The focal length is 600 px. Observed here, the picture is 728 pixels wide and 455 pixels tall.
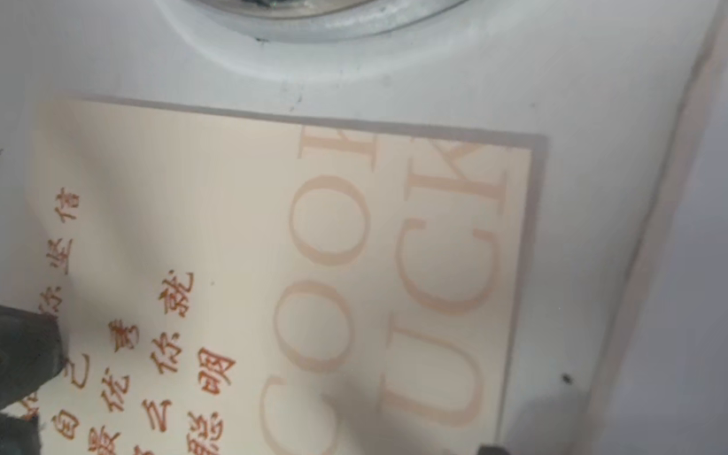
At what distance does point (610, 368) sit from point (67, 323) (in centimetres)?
13.1

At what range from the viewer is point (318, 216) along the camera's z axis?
12.8 centimetres

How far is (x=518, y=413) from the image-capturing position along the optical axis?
0.367 ft

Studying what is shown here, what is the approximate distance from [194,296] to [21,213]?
0.239 feet

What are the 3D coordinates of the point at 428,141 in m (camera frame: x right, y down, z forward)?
(0.012, -0.016, 0.119)

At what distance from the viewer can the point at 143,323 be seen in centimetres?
14.7

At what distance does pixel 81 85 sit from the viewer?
0.529ft

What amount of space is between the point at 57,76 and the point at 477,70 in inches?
5.01

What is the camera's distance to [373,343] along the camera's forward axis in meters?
0.123

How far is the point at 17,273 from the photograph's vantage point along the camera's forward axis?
0.553 ft

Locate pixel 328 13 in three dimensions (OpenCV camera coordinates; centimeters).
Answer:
(-0.7, -4.0, 11.5)

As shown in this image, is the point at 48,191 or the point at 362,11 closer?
the point at 362,11

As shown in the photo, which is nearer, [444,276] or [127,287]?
[444,276]

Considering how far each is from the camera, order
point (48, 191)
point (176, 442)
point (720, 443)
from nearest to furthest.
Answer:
point (720, 443), point (176, 442), point (48, 191)

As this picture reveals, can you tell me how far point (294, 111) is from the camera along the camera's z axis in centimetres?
13.1

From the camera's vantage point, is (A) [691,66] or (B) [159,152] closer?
(A) [691,66]

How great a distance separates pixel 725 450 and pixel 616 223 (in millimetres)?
32

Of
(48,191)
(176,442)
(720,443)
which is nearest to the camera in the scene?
(720,443)

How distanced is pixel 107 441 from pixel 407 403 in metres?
0.081

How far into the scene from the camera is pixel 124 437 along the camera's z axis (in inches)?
5.81

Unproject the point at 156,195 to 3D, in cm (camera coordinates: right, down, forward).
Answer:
(-5.3, -0.8, 14.6)

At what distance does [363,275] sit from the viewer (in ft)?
0.407
